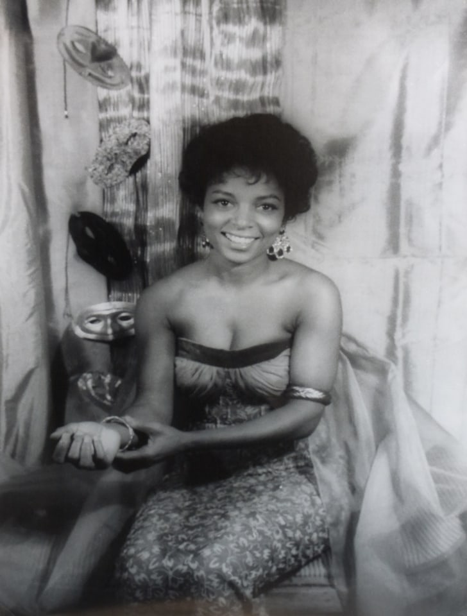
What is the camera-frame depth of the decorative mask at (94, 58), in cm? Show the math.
Edge pixels: (58, 32), (129, 84)
Physical size across the line of sight ≈ 16.4 cm
Size in pixels = √((129 - 58)² + (84 - 32)²) = 88 px
Focal length ≈ 620 px
Distance from the camera = focal length · physical size / size in pixels = 620 · 16.4 / 88 = 115.5 cm
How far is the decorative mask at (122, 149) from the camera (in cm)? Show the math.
Edge pixels: (140, 118), (104, 188)
Physical size across the line of sight ≈ 15.0 cm
Size in pixels = √((140 - 104)² + (188 - 118)²) = 79 px
Distance from the camera = focal length · physical size / size in pixels = 620 · 15.0 / 79 = 117.7 cm
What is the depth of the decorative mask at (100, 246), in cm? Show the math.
Edge pixels: (68, 220), (133, 268)
Physical size across the line of sight ≈ 15.7 cm
Size in pixels = √((133 - 68)² + (268 - 220)²) = 81 px
Distance from the camera = focal length · physical size / size in pixels = 620 · 15.7 / 81 = 120.2 cm
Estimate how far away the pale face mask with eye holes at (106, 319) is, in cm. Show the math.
Edge pixels: (71, 322), (134, 322)
Physical size across the line of sight ≈ 12.5 cm
Size in pixels = 134 - 71 = 63 px
Distance from the camera = focal length · physical size / size in pixels = 620 · 12.5 / 63 = 123.0 cm
